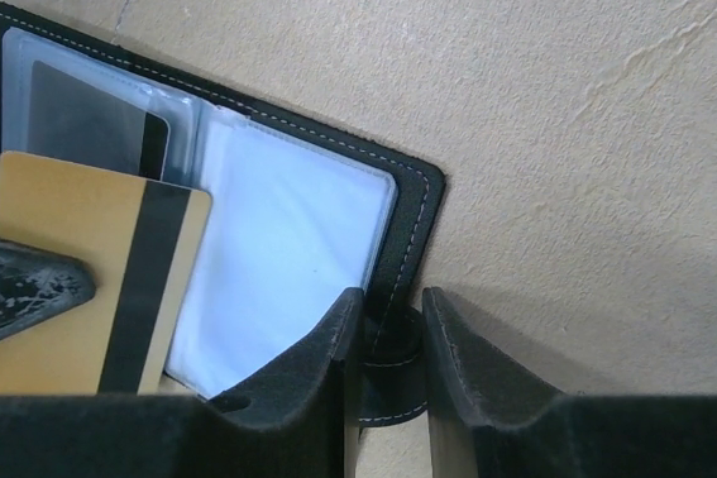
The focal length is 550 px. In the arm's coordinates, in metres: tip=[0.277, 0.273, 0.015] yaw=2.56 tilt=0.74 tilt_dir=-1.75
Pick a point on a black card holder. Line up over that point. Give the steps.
Black card holder: pixel (393, 377)
Spot straight below the gripper: (394, 296)
Offset right in the image ≈ 0.000 m
Offset up in the image ≈ -0.024 m
Image right, in the arm's axes = (cos(yaw), sin(yaw)) = (cos(2.56), sin(2.56)) = (-0.836, 0.549)
Image up, in the arm's axes = (-sin(yaw), cos(yaw)) = (-0.549, -0.836)
Move = offset right × image right + offset up × image up = 0.000 × (-0.836, 0.549) + (-0.024) × (-0.549, -0.836) = (0.013, 0.020) m
New position = tip + move = (0.277, 0.273) + (0.013, 0.020) = (0.290, 0.293) m
Length of the move = √(0.013² + 0.020²) = 0.024 m
Lined up already (within 0.02 m)? 0.024 ≥ 0.02, so no
